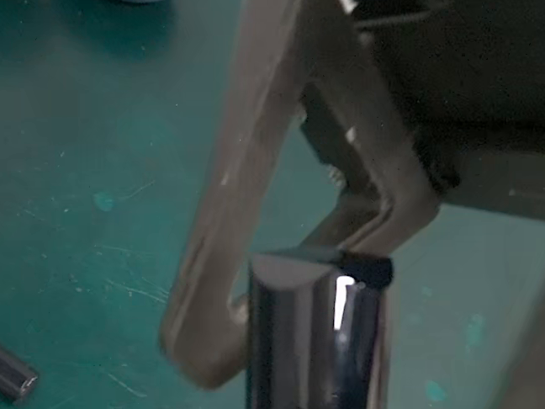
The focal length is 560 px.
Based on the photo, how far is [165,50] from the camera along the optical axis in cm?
50.4

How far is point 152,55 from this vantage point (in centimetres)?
49.4

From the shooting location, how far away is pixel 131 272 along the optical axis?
0.378m

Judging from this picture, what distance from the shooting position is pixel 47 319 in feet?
1.116

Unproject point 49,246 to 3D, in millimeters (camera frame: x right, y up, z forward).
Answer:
(-139, -26, 366)

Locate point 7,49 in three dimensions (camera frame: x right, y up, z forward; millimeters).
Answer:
(-187, 100, 435)

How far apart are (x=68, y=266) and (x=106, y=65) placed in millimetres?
171

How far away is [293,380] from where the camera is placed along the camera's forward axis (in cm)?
6.9

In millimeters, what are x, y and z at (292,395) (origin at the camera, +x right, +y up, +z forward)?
(3, -23, 69)

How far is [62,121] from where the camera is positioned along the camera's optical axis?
421mm

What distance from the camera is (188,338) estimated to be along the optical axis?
0.113 meters

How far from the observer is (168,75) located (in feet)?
1.604

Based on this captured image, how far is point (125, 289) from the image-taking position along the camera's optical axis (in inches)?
14.56
